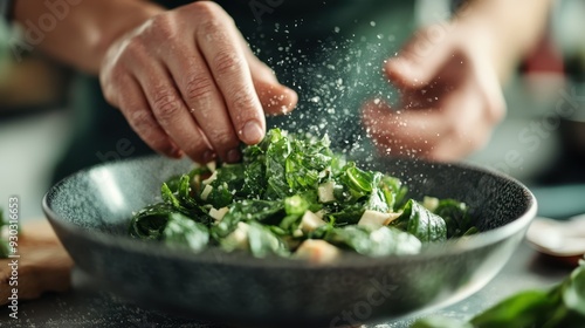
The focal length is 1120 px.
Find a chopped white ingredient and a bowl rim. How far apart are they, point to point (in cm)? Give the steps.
Chopped white ingredient: at (317, 251), depth ≈ 67.9 cm
Bowl rim: at (277, 260), depth ≈ 62.6 cm
Difference across the image ≈ 2.3 cm
Depth difference = 67.9 - 62.6 = 5.3 cm
Total distance = √(difference across the image² + depth difference²) = √(2.3² + 5.3²) = 5.8 cm
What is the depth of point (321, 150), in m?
0.820
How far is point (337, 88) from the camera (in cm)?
83.2
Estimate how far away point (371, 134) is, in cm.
86.8
